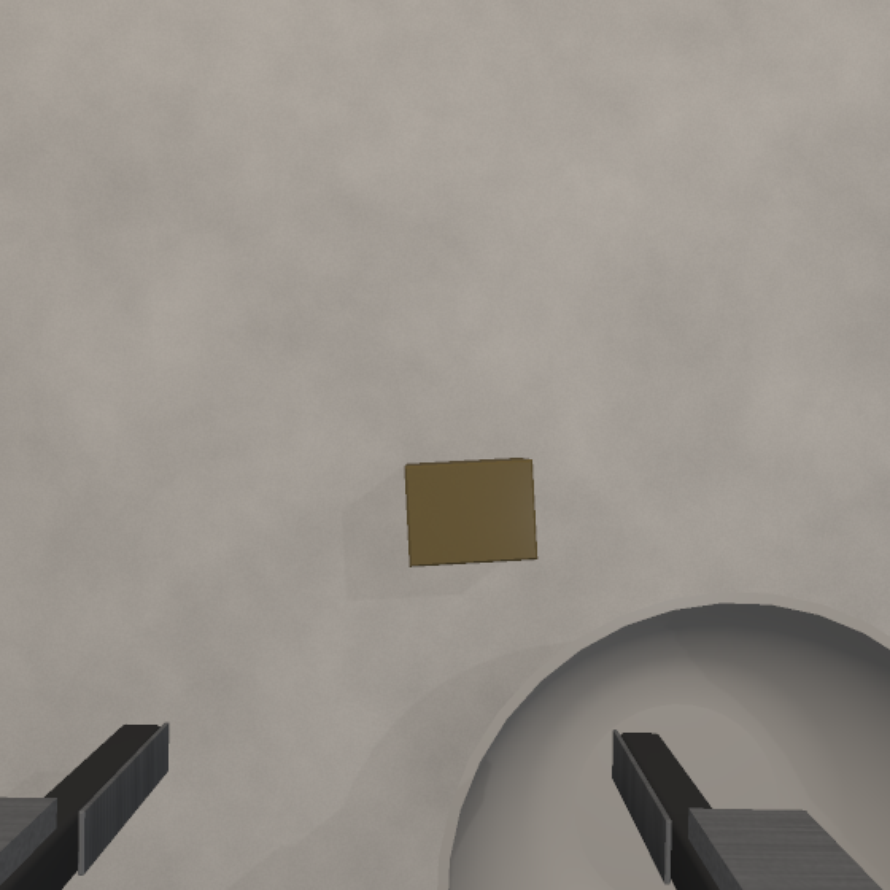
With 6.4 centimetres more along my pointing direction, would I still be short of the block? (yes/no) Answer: No.
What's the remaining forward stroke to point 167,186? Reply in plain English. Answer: Along where the gripper points, the separation between its tips and point 167,186 is 6.9 centimetres.
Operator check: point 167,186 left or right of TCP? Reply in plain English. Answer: Relative to the gripper, point 167,186 is on the left.
